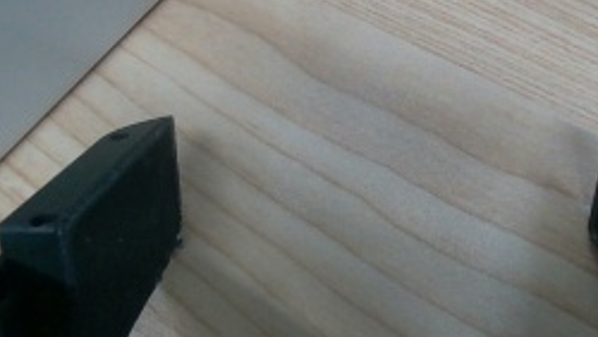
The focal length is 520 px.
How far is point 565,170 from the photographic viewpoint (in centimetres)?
10.5

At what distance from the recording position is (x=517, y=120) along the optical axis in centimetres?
11.0

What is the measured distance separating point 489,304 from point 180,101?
3.09 inches

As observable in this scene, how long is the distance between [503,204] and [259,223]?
1.95 inches

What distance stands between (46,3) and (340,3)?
67 millimetres

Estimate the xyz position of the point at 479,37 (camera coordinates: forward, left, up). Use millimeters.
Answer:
(120, -43, 31)

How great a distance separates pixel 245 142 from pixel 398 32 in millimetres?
45

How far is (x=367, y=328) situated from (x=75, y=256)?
0.176 ft

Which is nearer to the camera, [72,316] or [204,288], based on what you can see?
[72,316]

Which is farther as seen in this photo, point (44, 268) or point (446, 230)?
point (446, 230)

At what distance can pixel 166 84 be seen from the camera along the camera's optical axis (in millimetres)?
123

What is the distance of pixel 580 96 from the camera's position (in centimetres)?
11.1

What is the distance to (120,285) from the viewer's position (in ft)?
0.26

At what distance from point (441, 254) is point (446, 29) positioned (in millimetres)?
55

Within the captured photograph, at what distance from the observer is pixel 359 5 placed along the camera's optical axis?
12.6 centimetres

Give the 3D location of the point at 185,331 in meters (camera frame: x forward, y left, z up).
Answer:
(0.101, 0.021, -0.030)

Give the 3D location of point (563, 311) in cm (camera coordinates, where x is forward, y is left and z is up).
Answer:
(9.5, -4.9, -2.6)

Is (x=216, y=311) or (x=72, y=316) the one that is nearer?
(x=72, y=316)

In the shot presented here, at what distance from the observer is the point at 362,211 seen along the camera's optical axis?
0.11m

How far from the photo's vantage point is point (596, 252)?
0.321 ft

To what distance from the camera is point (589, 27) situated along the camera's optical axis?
118 millimetres
